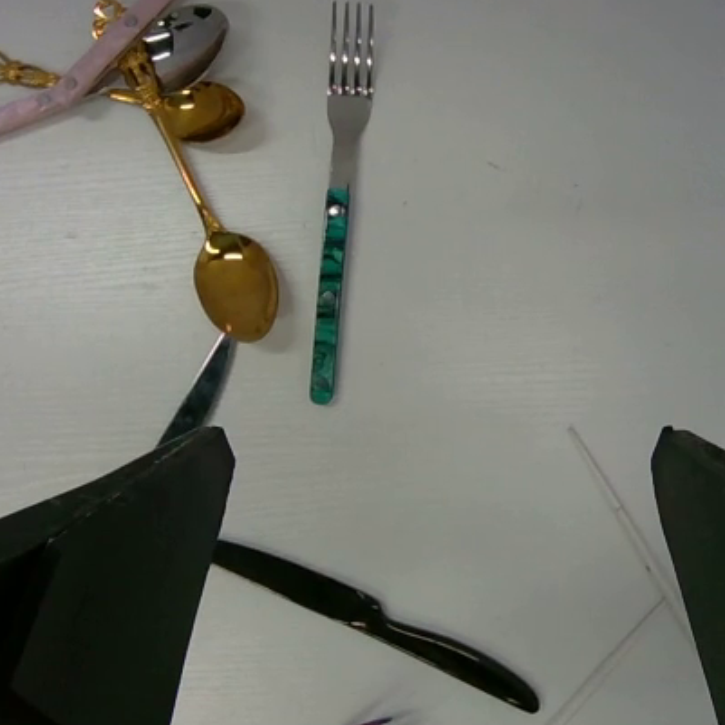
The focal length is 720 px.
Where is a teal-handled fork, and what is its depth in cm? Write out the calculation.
Location: (353, 62)
Endpoints: (331, 401), (355, 5)
Size in pixels = sqrt((355 - 331)^2 + (401 - 5)^2) = 397 px
Physical size: about 21.8 cm
Distance from the camera = focal length * physical size / size in pixels = 720 * 21.8 / 397 = 39.5 cm
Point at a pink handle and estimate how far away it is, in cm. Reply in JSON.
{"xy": [35, 107], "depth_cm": 38.0}
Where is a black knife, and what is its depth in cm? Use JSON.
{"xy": [324, 595], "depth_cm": 37.8}
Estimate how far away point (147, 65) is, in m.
0.379
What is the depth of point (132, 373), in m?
0.383
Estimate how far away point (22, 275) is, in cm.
38.3
